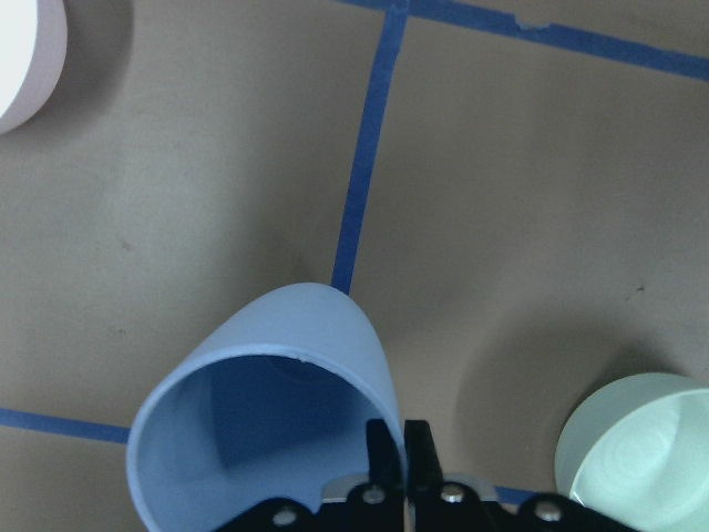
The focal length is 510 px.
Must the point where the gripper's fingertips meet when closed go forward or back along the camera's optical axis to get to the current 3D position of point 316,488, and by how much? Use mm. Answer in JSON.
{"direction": "forward", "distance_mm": 26}

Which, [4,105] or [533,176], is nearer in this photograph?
[4,105]

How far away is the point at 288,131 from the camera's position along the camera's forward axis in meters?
0.24

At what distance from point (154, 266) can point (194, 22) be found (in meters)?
0.12

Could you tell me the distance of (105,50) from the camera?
0.23 m

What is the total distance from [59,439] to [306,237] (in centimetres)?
17.4

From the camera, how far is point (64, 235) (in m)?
0.25

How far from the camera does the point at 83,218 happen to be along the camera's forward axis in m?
0.25

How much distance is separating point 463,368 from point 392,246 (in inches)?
2.97

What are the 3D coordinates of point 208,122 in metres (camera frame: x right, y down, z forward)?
(-0.071, -0.067, 0.242)

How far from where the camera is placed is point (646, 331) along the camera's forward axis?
26.6 centimetres

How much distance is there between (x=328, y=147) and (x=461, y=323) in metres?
0.11

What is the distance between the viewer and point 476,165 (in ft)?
0.81

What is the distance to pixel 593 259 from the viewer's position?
25.8 centimetres

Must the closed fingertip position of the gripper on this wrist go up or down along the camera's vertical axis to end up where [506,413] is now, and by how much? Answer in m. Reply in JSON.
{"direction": "down", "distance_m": 0.021}

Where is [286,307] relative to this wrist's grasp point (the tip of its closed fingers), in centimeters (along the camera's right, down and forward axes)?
(-3.8, -4.3, 2.2)

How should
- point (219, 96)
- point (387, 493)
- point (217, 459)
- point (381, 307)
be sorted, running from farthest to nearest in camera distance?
point (381, 307)
point (219, 96)
point (217, 459)
point (387, 493)

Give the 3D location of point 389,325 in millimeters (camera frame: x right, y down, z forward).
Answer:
(15, 31, 263)

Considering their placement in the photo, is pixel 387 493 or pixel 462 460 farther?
pixel 462 460

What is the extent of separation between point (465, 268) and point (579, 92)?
99 millimetres

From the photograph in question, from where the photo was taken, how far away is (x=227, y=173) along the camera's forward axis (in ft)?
0.81

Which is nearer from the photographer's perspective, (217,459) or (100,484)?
(217,459)

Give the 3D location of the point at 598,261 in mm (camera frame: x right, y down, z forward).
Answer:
(121, -2, 258)

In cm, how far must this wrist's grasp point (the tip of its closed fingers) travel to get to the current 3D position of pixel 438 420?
12.1

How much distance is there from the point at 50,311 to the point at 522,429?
254 mm

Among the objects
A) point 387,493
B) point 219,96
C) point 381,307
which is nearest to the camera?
point 387,493

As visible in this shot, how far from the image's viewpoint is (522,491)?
0.934 ft
